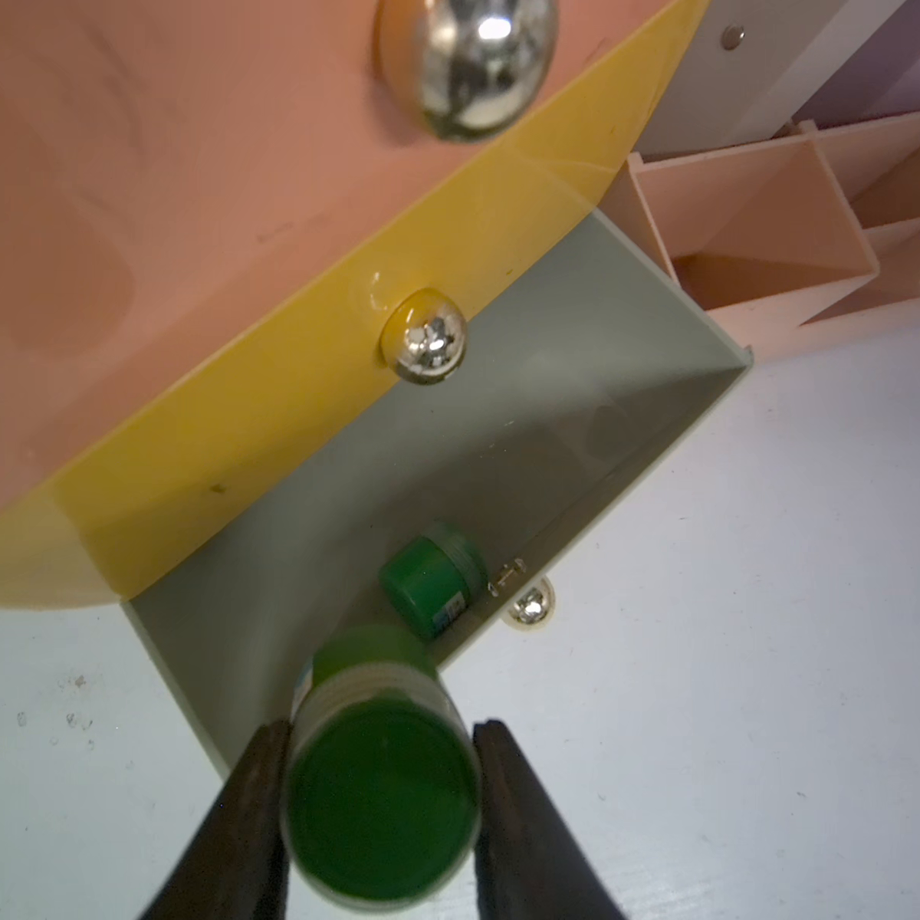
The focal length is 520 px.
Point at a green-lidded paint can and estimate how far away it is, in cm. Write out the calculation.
Pixel: (379, 826)
Edge pixels: (287, 767), (478, 767)
Size in the image = 478 − 287 = 191 px
Real size ≈ 2.8 cm
Depth = focal length × real size ÷ size in the image = 520 × 2.8 ÷ 191 = 7.6 cm
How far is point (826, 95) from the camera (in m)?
0.238
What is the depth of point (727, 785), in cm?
23.9
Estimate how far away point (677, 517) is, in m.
0.270
